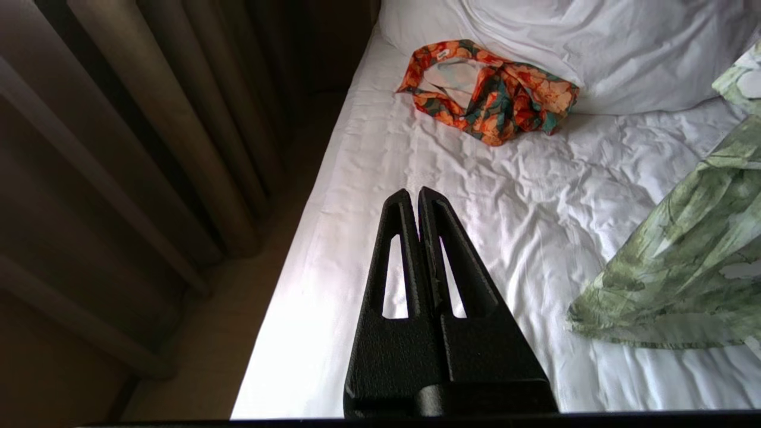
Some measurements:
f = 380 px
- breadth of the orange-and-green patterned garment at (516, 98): 201 millimetres
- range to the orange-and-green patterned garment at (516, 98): 881 millimetres
